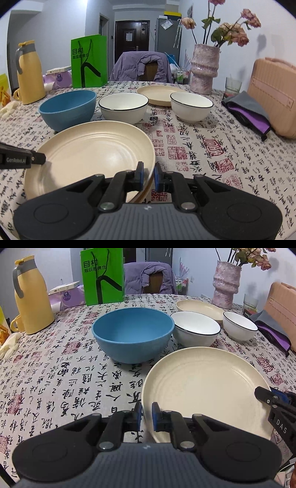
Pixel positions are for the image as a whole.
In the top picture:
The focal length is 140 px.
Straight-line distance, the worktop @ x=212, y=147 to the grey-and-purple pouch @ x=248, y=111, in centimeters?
23.0 centimeters
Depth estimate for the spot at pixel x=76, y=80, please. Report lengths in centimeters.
61.9 centimeters
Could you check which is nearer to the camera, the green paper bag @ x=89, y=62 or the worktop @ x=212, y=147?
the worktop
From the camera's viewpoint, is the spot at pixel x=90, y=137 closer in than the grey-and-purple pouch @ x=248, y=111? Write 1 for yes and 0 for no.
1
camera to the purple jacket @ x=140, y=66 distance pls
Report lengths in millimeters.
1202 millimeters
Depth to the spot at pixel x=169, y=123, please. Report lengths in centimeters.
35.2 centimeters
